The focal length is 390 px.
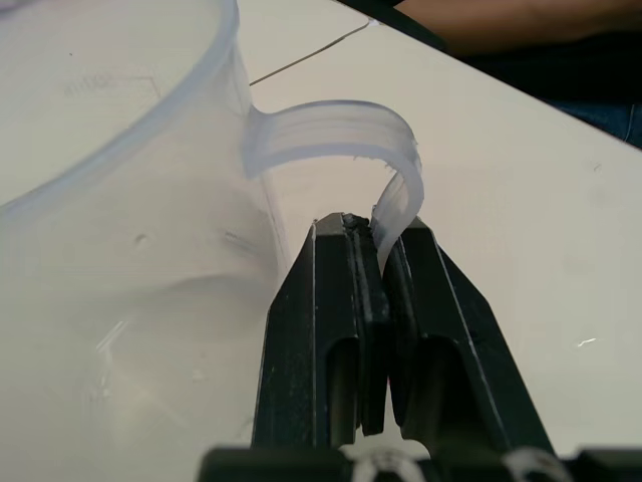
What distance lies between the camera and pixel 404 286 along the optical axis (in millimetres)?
62

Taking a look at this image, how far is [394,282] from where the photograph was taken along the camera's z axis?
0.06 m

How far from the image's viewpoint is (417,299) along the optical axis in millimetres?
60

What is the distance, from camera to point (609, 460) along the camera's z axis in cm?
5.0

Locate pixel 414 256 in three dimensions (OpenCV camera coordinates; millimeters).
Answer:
(16, 3, 66)

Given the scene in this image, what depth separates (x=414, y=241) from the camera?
0.07 metres

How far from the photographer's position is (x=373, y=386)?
0.208 ft

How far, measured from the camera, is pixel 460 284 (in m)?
0.06

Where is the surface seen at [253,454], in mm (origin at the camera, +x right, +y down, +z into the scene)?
(-10, 30, 54)

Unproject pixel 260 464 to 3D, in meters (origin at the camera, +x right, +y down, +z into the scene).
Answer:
(-0.008, 0.031, 0.053)

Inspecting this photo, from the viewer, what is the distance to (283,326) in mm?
61

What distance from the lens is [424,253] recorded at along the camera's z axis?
0.218 feet
